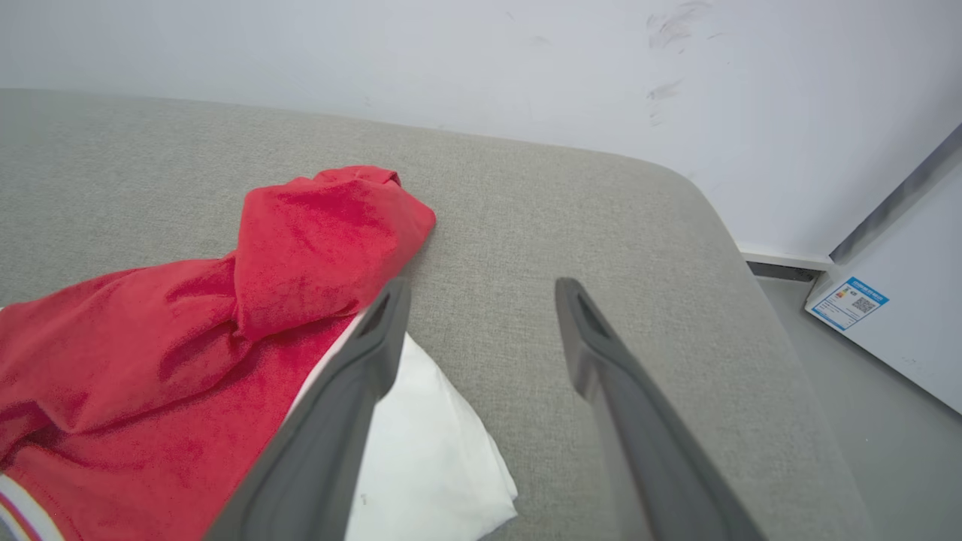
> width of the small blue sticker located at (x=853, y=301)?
~94 millimetres.
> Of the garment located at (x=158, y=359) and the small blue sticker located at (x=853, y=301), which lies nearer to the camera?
The garment.
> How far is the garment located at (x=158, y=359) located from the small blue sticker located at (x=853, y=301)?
~977 millimetres.
